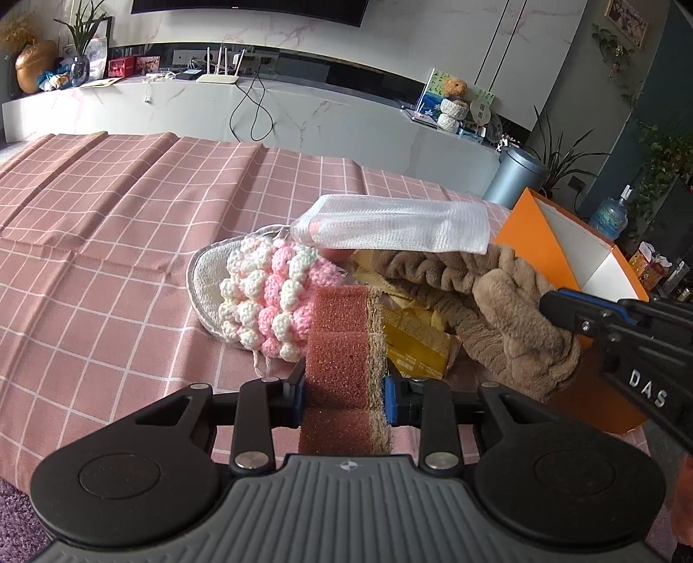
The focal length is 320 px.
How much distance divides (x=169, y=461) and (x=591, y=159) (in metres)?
2.661

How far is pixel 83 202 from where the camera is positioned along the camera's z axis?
12.03 inches

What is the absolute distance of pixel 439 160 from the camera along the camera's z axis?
1.528m

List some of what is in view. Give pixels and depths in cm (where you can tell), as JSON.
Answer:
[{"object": "white mesh cloth", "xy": [390, 223]}, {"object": "checked cloth", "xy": [108, 225], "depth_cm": 29.3}, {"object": "yellow packet", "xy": [412, 342], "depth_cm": 22.1}, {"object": "reddish sponge", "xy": [342, 347], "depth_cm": 12.6}]

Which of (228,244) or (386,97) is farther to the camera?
(386,97)

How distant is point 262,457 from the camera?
6.1 centimetres

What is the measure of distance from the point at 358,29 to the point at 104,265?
163.3cm

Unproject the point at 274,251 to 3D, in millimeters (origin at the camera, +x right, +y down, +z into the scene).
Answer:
(-52, -27, 225)

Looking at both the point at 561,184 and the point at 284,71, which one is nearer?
the point at 284,71

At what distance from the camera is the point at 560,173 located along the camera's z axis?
1615 mm

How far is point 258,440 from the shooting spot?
0.221 feet

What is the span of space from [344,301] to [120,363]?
19.3cm

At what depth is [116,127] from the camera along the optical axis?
47.88 inches

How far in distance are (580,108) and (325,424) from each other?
7.860ft

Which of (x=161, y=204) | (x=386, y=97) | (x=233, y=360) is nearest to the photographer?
(x=233, y=360)

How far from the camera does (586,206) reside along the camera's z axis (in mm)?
2001

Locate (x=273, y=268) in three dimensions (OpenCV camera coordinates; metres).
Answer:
(-0.053, -0.015, 0.221)

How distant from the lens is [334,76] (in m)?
1.428
